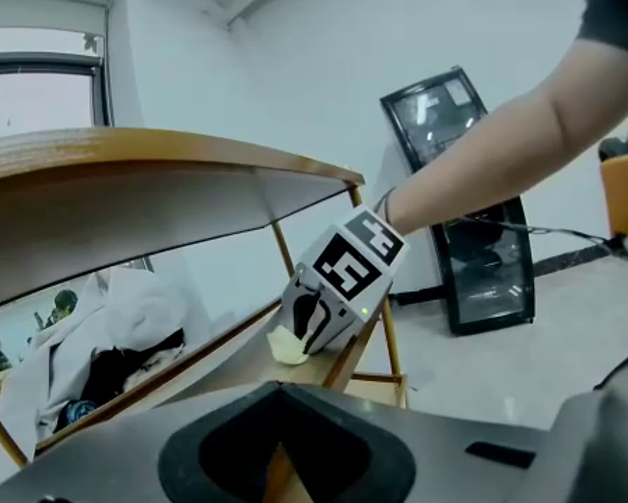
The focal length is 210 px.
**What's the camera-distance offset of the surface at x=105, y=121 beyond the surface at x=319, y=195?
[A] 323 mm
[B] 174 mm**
B

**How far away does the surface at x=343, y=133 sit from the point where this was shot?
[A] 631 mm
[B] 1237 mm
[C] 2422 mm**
B

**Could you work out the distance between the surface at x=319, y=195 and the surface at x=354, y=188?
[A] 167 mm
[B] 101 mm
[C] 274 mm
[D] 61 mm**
B

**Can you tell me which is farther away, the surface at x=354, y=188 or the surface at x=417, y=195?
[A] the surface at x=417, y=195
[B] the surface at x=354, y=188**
B

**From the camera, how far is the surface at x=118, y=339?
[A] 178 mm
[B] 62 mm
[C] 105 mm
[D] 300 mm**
D

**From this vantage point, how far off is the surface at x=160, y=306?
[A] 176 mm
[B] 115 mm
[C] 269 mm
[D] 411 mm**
D

